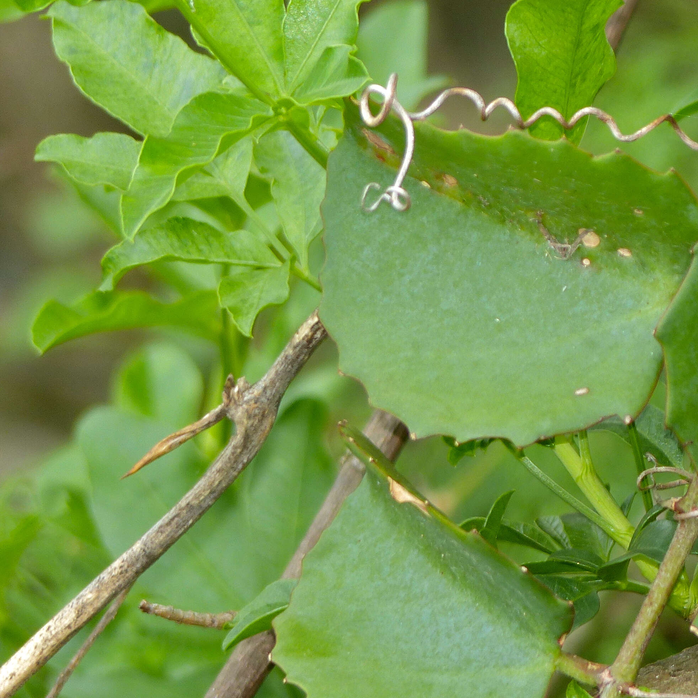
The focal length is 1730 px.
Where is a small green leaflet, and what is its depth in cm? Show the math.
Location: (506, 281)
Opposite edges: (326, 281), (680, 281)
Span in the image = 680 - 326 = 354 px
True span ~ 6.7 cm
Depth = focal length * true span / span in the image = 1730 * 6.7 / 354 = 32.7 cm
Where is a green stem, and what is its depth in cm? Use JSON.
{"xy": [648, 613], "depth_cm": 33.6}
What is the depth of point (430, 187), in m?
0.329
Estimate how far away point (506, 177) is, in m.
0.324
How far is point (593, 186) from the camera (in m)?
0.320
